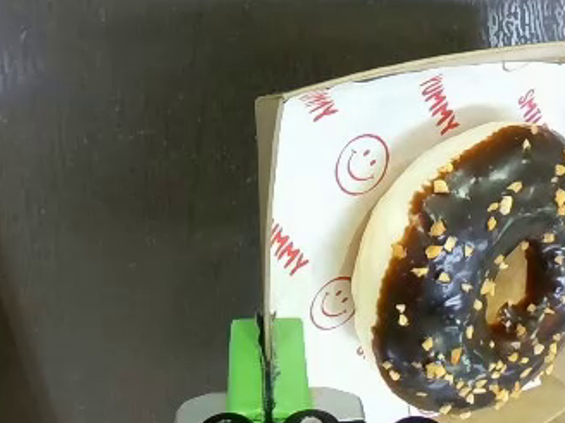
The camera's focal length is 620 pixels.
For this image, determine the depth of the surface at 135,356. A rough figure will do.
276 millimetres

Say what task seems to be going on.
The gripper seems to be taking hold of the edge of the box or its paper liner, perhaps to move or open it.

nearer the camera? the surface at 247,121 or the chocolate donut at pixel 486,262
the chocolate donut at pixel 486,262

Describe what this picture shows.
A glazed ring donut with chopped nut-like bits on top sits in an open box lined with printed paper on a dark surface, with a gripper at the bottom edge of the view.

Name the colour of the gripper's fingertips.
They are bright green.

